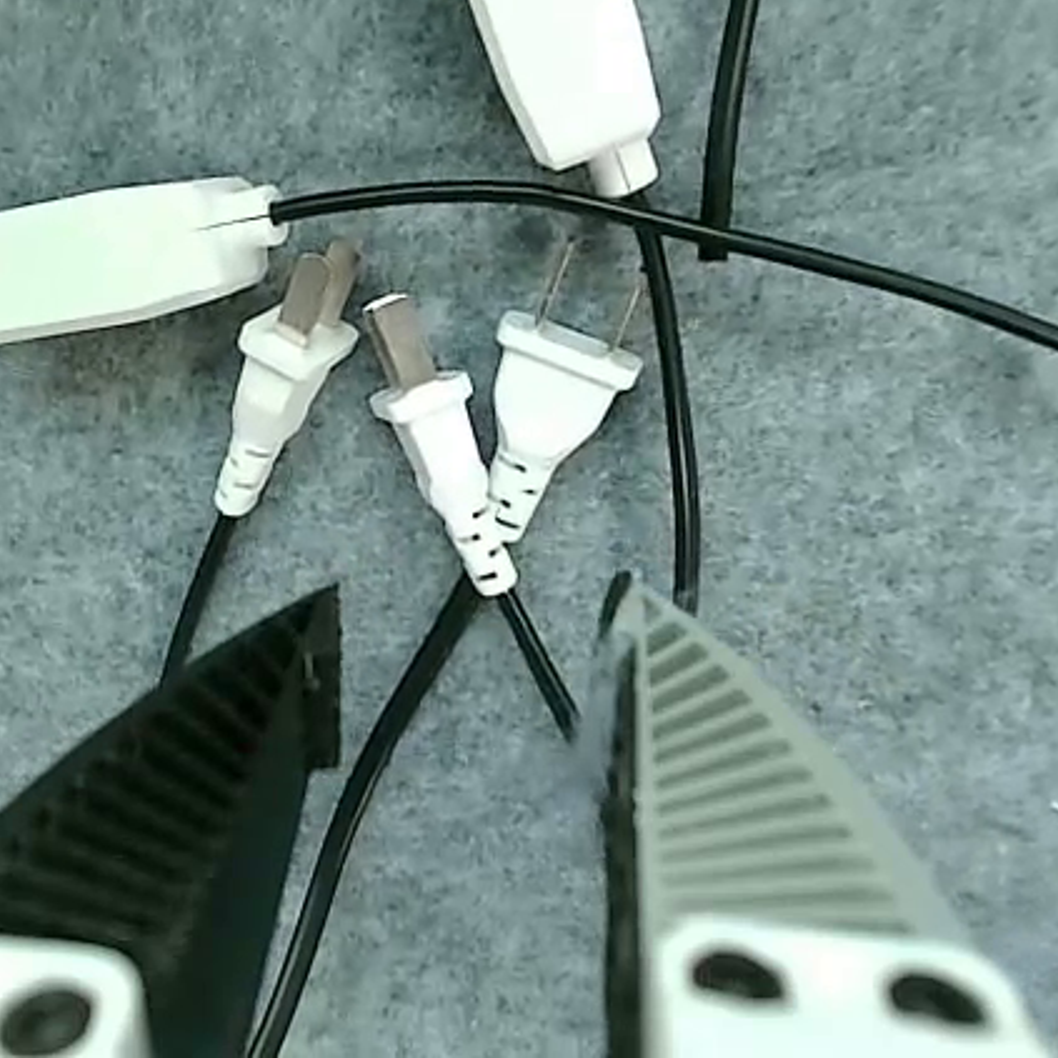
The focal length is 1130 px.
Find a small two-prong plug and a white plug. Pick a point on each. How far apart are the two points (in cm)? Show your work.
Small two-prong plug: pixel (561, 376), depth: about 18.1 cm
White plug: pixel (123, 256), depth: about 17.2 cm
Gap in the image plane: about 7.0 cm
Depth gap = 18.1 - 17.2 = 0.9 cm
Distance = sqrt(gap in the image plane^2 + depth gap^2) = sqrt(7.0^2 + 0.9^2) = 7.1 cm
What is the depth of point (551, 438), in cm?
18.6
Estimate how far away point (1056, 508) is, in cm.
18.3
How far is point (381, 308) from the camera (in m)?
0.179
